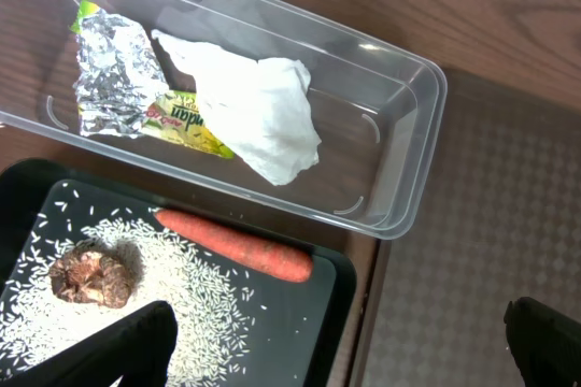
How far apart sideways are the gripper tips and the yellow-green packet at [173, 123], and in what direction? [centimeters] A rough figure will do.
Estimate: 14cm to the left.
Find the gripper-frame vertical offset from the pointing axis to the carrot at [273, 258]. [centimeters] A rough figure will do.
In the end effector's frame, the vertical correction needed to align with the carrot at [273, 258] is 10cm down.
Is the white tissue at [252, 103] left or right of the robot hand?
Confirmed: left.
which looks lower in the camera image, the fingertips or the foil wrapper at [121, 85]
The fingertips are lower in the camera image.
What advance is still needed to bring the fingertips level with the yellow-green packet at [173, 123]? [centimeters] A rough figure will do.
Roughly 22cm.
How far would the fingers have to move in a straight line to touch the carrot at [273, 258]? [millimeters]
That's about 197mm.
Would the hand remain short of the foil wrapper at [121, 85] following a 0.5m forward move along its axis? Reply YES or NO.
NO
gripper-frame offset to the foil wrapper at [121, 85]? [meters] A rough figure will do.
The gripper should go 0.18m to the left, 0.03m up and 0.22m forward.
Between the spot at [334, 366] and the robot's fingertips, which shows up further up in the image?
The robot's fingertips are further up in the image.
